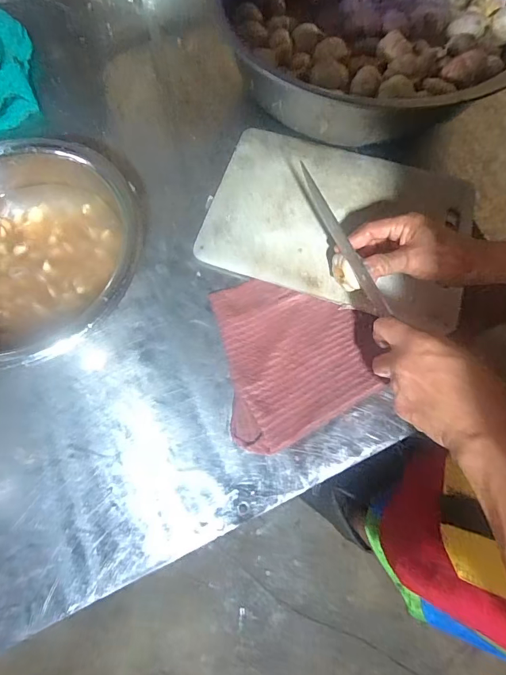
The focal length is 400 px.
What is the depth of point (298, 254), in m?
0.530
